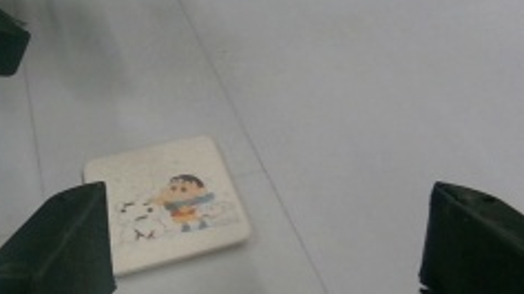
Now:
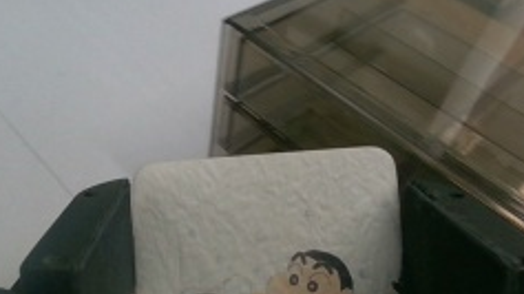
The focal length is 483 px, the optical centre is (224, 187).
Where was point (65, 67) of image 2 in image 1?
hidden
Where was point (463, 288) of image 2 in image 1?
on the gripper
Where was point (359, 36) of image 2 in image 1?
out of view
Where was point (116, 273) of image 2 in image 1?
on the gripper
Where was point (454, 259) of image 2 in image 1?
on the gripper
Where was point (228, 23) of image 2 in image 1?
out of view
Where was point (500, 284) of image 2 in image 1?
on the gripper
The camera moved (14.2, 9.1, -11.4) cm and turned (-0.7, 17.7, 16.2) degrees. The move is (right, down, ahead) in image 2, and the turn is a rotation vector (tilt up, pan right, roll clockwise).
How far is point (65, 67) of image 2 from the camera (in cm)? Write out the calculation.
Same point in image 1: hidden, so can't triangulate
Depth ≈ 31.3 cm
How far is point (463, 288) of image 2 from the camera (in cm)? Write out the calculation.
Same point in image 1: it moves with the camera, so can't triangulate
Depth ≈ 7.2 cm
